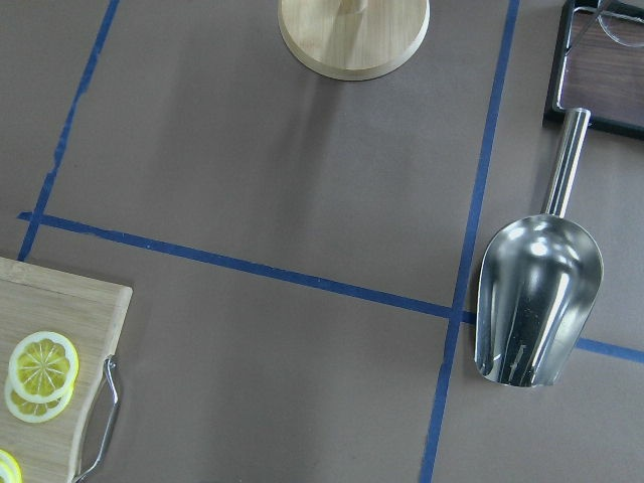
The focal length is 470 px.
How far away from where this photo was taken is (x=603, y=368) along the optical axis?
404mm

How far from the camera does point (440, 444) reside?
15.59 inches

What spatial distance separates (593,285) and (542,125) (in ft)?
0.533

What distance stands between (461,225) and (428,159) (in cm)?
7.0

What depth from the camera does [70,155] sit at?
0.451 meters

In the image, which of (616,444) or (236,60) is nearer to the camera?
(616,444)

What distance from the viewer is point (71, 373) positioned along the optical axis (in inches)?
15.49

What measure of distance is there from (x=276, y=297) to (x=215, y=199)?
109 millimetres

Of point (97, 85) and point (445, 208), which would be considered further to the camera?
point (97, 85)

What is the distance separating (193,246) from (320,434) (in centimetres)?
20.2

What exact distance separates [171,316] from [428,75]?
33.5 centimetres

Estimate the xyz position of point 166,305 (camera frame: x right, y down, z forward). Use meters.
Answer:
(-0.142, 0.059, 0.422)

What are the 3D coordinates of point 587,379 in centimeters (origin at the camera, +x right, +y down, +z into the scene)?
(22.9, 12.1, 40.3)

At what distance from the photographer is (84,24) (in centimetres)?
47.6

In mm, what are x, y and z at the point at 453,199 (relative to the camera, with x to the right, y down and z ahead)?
(121, -38, 435)

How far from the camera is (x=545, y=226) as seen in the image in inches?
15.22

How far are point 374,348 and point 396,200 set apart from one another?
137 millimetres

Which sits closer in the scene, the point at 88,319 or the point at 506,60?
the point at 88,319

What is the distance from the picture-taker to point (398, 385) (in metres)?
0.405

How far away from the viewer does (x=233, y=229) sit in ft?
1.423

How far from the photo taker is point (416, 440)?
1.302 ft
